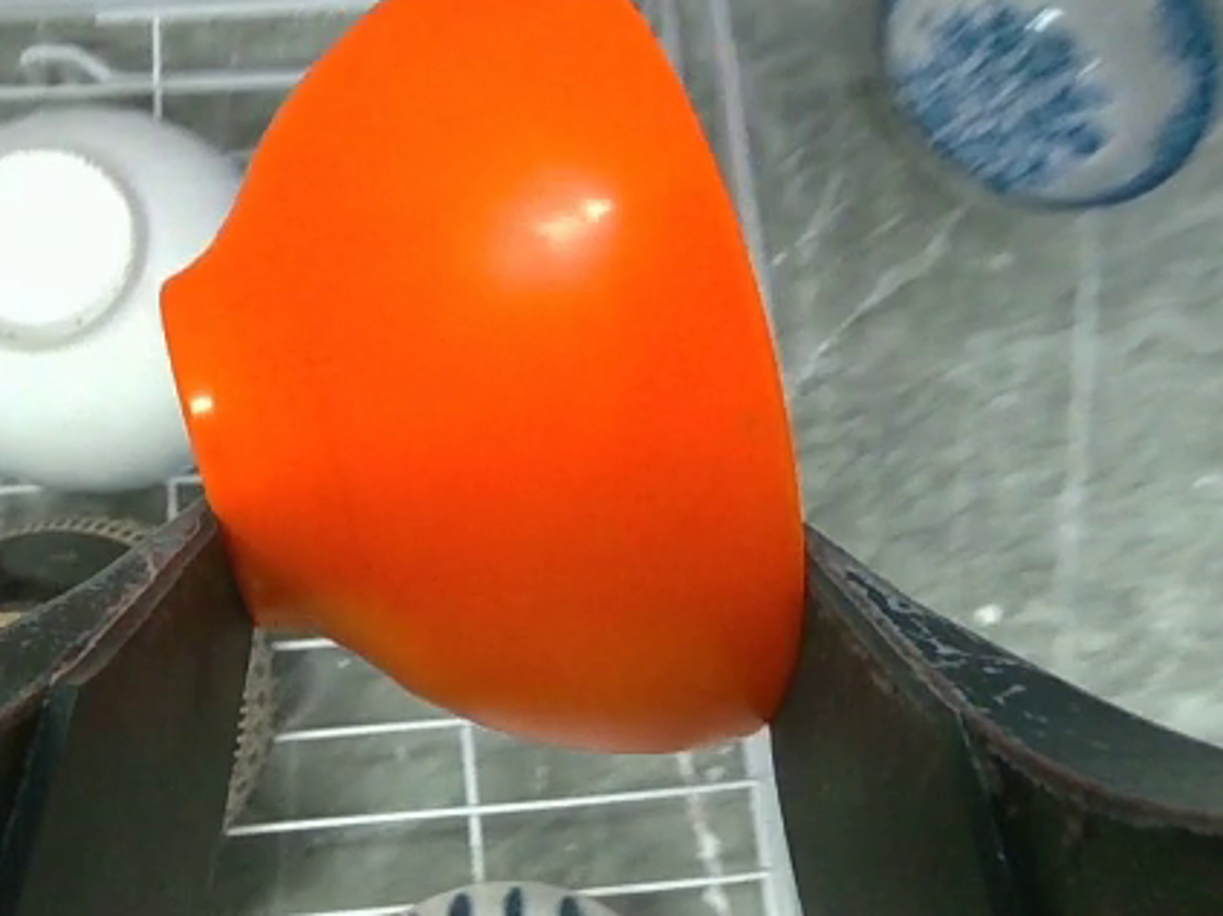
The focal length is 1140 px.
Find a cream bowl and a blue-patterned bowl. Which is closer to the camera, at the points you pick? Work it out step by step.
Cream bowl: at (39, 247), depth ≈ 29.3 cm
Blue-patterned bowl: at (1053, 53), depth ≈ 42.5 cm
Comparison: 29.3 < 42.5
Answer: cream bowl
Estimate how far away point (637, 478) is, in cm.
10.8
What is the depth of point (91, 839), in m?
0.089
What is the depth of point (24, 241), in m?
0.293
